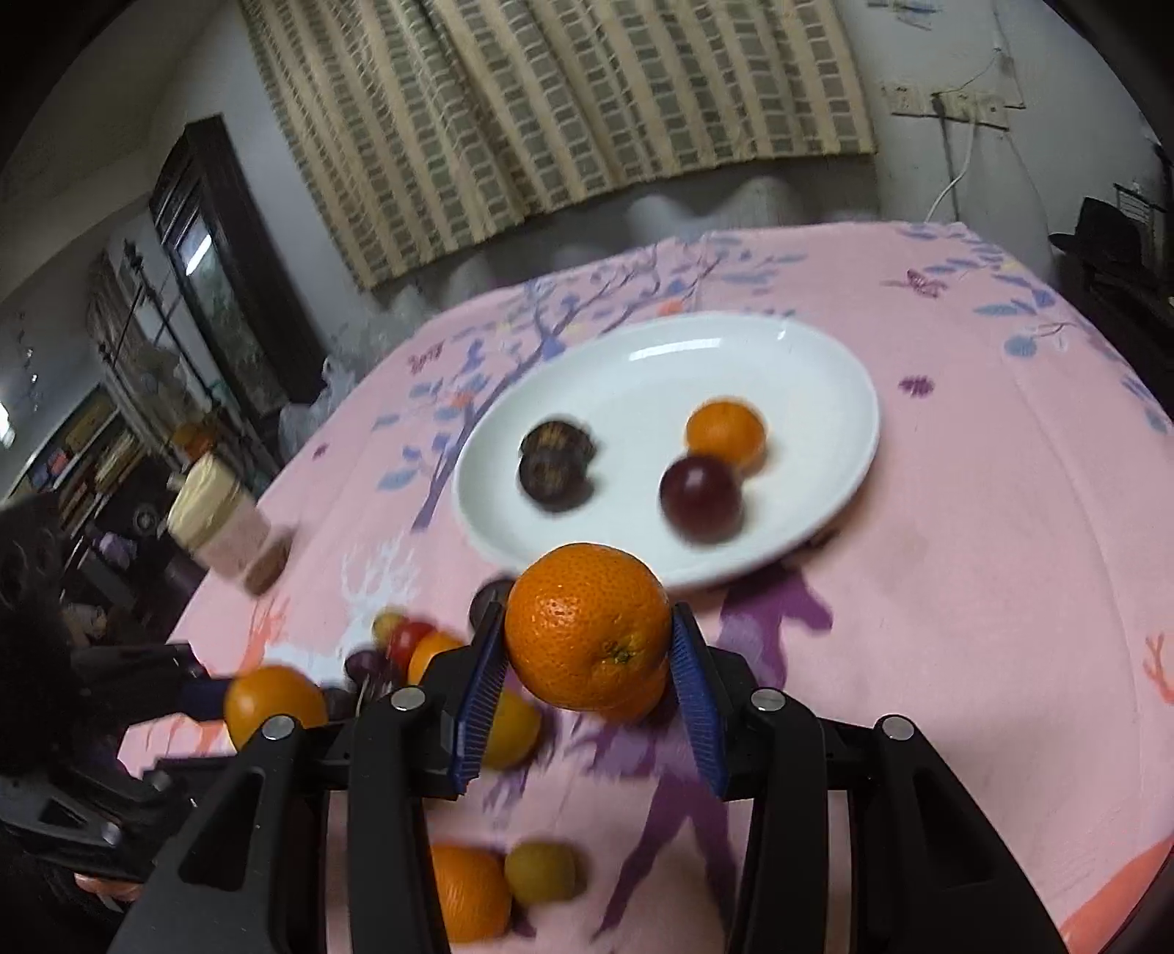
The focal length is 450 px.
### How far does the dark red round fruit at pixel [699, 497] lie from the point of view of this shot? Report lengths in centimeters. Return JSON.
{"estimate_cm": 18.9}

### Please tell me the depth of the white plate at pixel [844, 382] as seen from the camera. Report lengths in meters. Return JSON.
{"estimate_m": 0.228}

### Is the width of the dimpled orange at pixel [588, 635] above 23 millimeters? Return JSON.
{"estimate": true}

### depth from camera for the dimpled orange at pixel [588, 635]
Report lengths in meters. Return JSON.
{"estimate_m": 0.100}

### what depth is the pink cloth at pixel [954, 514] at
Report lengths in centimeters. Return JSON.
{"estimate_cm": 16.3}

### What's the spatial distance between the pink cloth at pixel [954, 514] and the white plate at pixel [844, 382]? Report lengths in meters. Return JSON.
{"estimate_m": 0.103}

